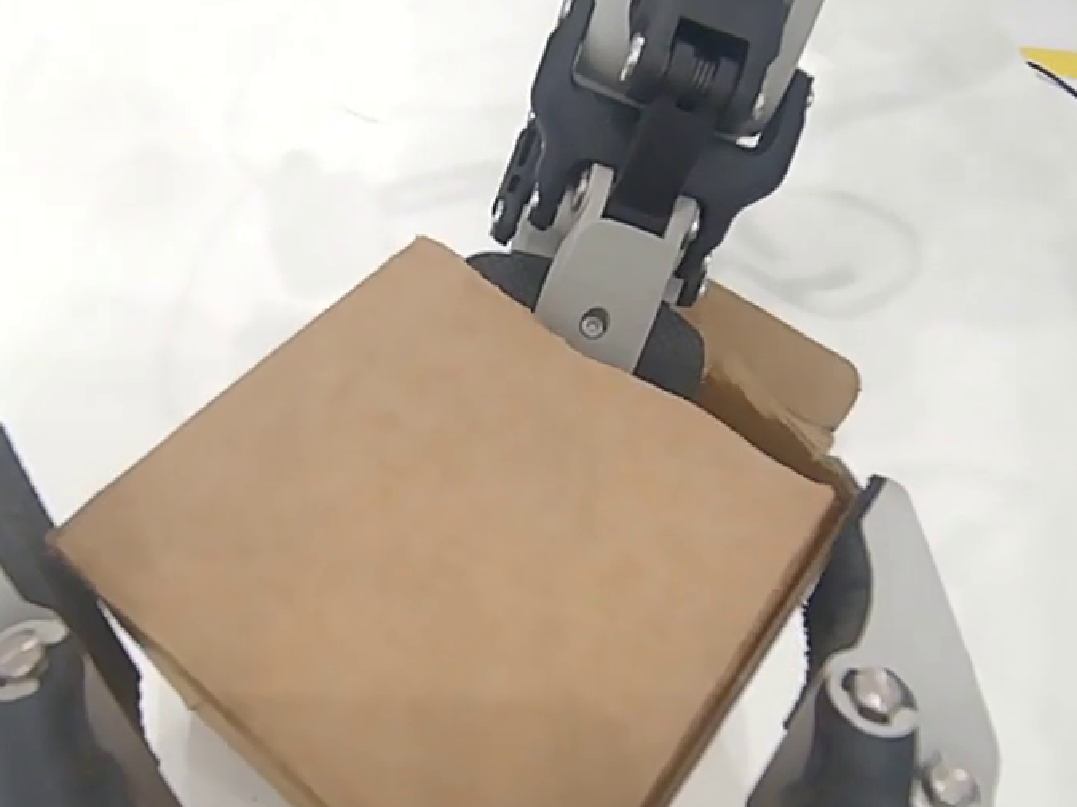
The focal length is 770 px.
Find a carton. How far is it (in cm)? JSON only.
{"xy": [442, 546], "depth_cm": 10.2}
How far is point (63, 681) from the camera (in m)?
0.08
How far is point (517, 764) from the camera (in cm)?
8.9
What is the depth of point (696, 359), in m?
0.15
